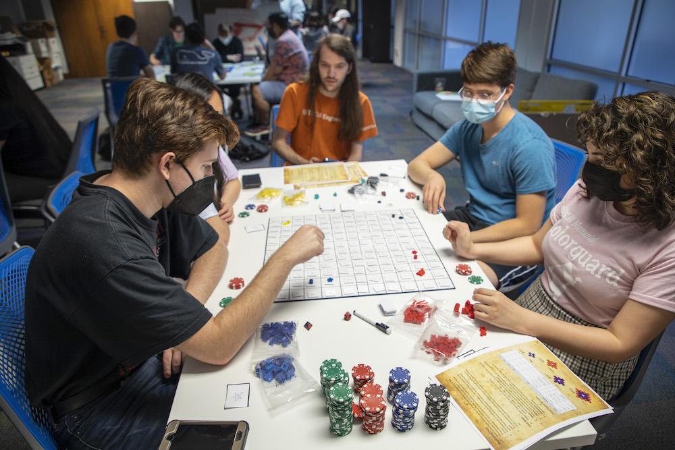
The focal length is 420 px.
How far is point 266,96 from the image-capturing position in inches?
190

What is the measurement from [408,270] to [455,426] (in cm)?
57

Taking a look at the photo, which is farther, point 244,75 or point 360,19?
point 360,19

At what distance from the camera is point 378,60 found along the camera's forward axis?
1098 cm

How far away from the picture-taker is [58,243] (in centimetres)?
91

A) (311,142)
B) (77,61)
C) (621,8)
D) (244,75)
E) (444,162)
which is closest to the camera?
(444,162)

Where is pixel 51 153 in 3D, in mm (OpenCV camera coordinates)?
(-1879, -470, 2760)

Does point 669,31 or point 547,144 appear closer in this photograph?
point 547,144

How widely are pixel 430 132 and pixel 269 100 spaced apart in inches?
78.3

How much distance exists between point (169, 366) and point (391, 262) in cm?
74

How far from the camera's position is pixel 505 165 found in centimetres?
180

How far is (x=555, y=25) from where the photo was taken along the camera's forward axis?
4371mm

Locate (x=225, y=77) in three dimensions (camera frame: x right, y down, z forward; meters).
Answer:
(-1.31, -1.72, 4.91)

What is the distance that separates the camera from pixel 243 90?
7824 millimetres

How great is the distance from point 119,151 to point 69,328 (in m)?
0.44

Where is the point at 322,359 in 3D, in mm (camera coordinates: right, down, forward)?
(-37, 331, 1029)

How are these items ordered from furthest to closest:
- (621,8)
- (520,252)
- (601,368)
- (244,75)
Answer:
1. (244,75)
2. (621,8)
3. (520,252)
4. (601,368)

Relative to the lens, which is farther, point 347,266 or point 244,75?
point 244,75

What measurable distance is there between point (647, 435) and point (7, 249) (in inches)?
125

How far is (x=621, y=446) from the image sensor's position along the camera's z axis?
1.67m

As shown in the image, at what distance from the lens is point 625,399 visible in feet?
3.89

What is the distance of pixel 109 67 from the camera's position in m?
5.11

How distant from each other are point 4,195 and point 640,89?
4521 millimetres
